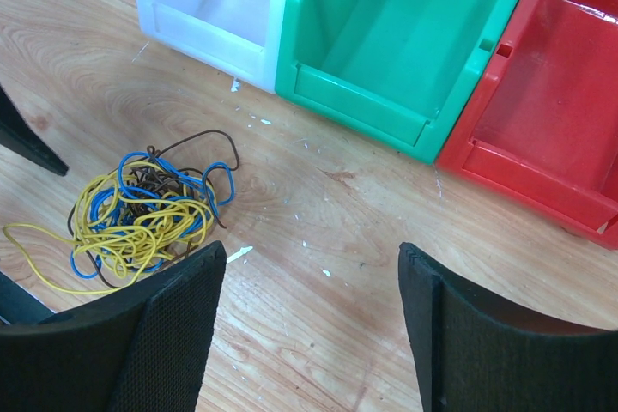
[request] How deep is the red bin at [572, 136] relative to the fingertips, in the gripper's pointing direction? Give it in cm. Roughly is fine.
[reply] 12
[request] Left/right offset of the red bin at [572, 136] with respect to the end effector? Give it in cm. Roughly is fine. Count right as positive.
[reply] 18
[request] How far in the gripper's pointing direction does the green bin at [382, 60] lie beyond the fingertips? Give it in cm. Roughly is fine.
[reply] 19
[request] How much more must the gripper move forward for its fingers to be level with the white bin at [222, 32]? Give it in cm. Roughly is fine.
[reply] 18
